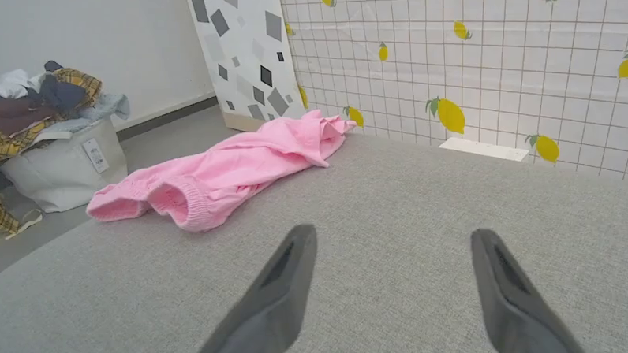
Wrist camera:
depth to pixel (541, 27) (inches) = 29.6
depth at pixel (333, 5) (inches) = 43.7
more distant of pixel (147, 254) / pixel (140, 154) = pixel (140, 154)
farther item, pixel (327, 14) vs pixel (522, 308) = pixel (327, 14)
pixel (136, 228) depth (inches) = 18.0
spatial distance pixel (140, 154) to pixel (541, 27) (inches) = 62.1
